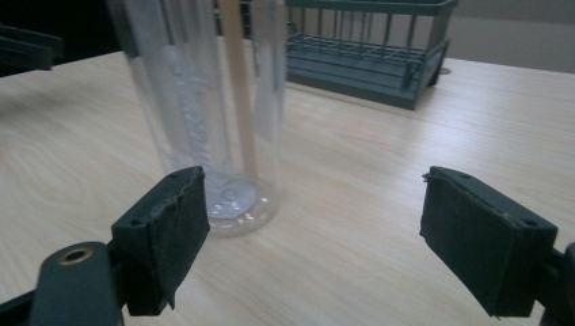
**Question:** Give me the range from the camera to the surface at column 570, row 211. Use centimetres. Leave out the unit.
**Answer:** 20.1

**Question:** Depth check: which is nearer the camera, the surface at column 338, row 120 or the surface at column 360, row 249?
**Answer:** surface at column 360, row 249

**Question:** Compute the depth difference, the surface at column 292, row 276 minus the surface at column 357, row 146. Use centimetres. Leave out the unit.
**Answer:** -11.2

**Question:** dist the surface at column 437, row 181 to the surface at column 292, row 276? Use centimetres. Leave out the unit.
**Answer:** 10.3

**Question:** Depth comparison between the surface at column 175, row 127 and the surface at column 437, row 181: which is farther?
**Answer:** surface at column 175, row 127

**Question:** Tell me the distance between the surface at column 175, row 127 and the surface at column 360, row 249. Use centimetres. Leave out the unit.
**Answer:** 12.6

